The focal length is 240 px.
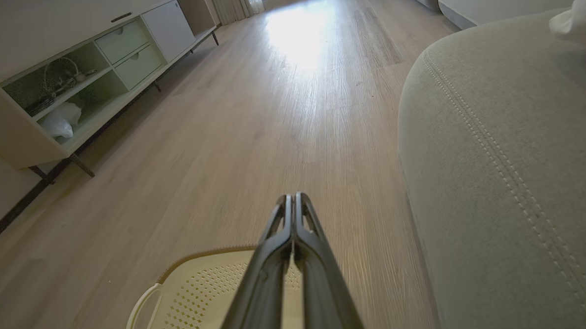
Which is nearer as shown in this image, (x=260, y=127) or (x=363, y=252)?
(x=363, y=252)

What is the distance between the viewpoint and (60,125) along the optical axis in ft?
3.41

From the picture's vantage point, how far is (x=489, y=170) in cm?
21.2

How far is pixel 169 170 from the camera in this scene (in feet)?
3.27

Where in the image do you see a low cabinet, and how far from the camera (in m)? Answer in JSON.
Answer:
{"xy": [89, 77], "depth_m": 1.201}

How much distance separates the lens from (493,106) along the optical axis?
241mm

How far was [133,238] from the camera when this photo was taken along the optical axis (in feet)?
2.52

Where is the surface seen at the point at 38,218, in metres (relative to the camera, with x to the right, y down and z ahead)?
(-1.121, 0.239, 1.035)

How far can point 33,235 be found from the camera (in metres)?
0.95

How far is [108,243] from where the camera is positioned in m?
0.79

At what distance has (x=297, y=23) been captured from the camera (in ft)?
7.08

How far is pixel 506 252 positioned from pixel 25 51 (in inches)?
74.59

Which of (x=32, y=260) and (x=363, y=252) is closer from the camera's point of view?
(x=363, y=252)

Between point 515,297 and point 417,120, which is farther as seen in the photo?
point 417,120

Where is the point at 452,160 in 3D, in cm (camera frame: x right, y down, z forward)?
(17.2, -0.4, 26.4)

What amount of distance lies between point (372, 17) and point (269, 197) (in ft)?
5.24

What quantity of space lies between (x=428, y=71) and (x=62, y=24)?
191.5cm

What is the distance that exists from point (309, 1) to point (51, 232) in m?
3.06
